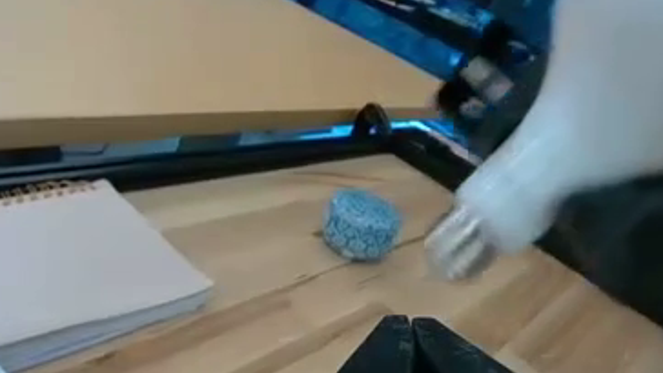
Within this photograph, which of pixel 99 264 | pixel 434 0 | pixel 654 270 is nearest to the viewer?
pixel 654 270

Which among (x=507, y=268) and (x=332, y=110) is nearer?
(x=507, y=268)

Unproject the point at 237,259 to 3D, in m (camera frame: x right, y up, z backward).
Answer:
(-0.067, -0.053, -0.424)

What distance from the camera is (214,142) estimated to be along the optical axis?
0.598m

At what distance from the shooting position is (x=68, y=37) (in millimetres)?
632

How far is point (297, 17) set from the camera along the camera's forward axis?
3.957 ft

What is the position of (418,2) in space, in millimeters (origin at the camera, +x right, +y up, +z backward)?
(323, 678, -2253)

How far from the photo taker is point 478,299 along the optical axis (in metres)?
0.496

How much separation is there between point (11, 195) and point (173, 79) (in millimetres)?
287

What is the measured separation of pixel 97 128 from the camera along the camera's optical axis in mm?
497

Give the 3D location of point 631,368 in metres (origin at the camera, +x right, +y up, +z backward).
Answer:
(0.256, -0.155, -0.484)

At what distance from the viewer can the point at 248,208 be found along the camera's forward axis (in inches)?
19.40

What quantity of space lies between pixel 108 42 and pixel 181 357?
451 mm

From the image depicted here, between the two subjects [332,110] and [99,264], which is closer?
[99,264]

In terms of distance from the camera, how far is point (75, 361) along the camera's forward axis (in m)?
0.295

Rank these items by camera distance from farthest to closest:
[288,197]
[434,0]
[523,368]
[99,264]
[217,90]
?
[434,0]
[217,90]
[288,197]
[523,368]
[99,264]

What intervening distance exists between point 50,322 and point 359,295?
220mm

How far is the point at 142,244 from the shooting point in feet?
1.238

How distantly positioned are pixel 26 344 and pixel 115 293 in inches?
2.40

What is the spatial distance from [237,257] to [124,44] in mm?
361

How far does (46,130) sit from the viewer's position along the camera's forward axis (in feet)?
1.521

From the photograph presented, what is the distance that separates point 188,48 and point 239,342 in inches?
19.43

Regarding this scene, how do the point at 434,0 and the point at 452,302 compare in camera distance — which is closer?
the point at 452,302
